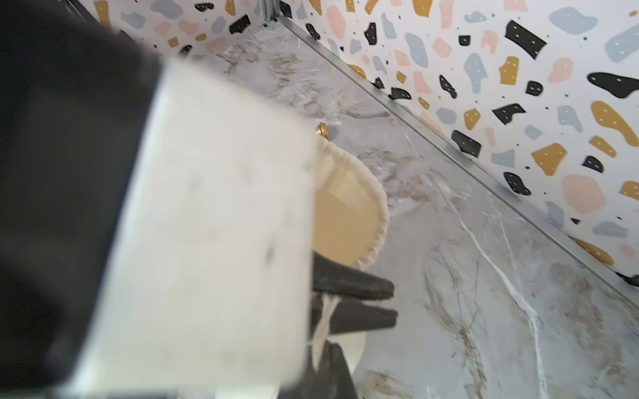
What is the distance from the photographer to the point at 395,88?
2.013 feet

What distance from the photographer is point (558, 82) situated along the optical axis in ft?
1.325

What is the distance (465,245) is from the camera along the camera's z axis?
0.488 m

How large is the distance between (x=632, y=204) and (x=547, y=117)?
0.476 feet

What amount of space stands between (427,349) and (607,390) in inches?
8.42

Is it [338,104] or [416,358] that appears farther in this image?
[338,104]

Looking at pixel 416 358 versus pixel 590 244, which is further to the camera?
pixel 590 244

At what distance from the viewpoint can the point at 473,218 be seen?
508 mm

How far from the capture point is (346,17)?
601 millimetres

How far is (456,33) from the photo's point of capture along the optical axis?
0.465 meters

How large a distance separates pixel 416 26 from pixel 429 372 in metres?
0.463

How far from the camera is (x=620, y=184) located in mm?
421

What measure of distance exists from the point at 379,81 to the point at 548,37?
0.296 m

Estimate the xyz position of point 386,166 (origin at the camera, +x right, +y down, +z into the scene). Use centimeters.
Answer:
(11.1, -5.3, 54.6)

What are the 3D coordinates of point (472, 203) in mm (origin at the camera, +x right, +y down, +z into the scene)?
(242, 4, 520)

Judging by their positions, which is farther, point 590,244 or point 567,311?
point 590,244

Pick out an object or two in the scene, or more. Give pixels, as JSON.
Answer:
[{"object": "pale drawstring", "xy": [326, 320]}]

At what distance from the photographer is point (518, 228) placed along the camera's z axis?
50.1 cm
